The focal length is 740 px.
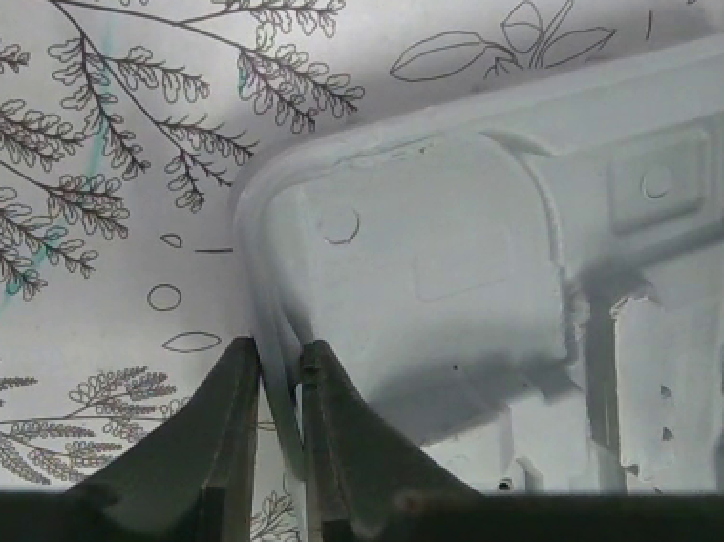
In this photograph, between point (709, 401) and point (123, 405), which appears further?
point (709, 401)

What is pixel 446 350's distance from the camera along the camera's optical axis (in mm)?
159

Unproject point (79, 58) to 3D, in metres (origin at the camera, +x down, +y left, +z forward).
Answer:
(-0.036, 0.048, 0.122)

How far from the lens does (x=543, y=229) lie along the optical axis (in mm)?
158

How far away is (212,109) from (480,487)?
0.310 ft

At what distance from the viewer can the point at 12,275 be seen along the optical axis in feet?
0.427

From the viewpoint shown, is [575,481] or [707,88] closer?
[707,88]

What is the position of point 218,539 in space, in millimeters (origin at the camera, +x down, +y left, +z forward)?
(28, 15, 76)

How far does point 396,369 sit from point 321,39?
6.8 centimetres

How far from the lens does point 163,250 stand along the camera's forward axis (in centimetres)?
13.9

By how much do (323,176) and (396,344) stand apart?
1.54 inches

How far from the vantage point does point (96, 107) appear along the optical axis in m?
0.126

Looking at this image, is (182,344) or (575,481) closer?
(182,344)

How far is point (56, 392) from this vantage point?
0.140 metres

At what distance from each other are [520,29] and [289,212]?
0.193ft

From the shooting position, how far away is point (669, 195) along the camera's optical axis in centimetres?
16.3

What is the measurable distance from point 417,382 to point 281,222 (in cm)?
4.6

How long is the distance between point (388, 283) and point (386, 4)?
5.4 cm

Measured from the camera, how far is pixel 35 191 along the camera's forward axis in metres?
0.127

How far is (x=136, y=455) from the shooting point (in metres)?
0.088

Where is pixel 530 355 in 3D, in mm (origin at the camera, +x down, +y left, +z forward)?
(18, -36, 164)
